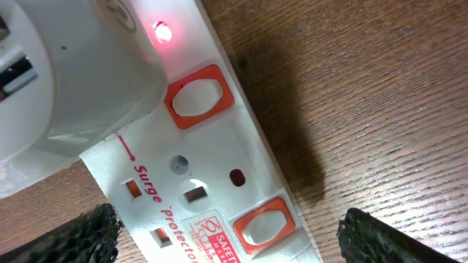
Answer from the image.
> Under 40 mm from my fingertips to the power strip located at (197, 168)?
yes
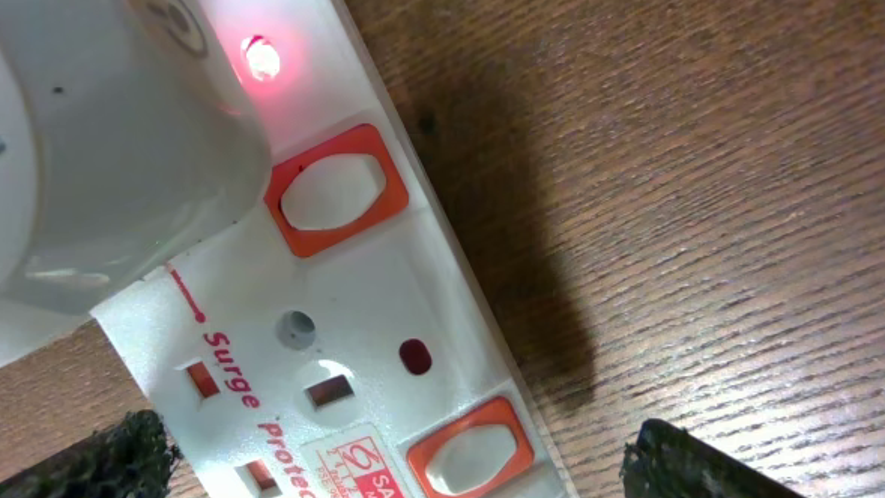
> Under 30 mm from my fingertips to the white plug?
no
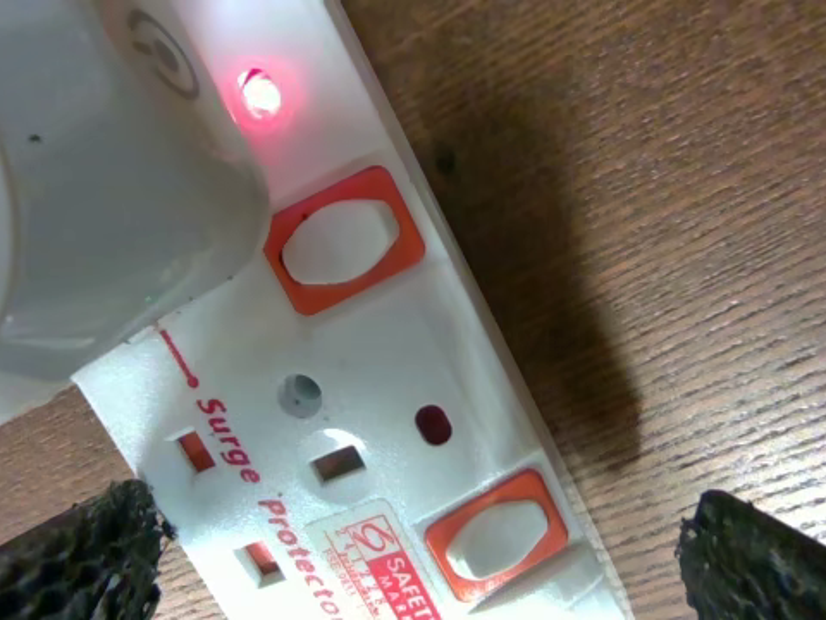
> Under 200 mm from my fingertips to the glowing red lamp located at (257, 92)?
yes
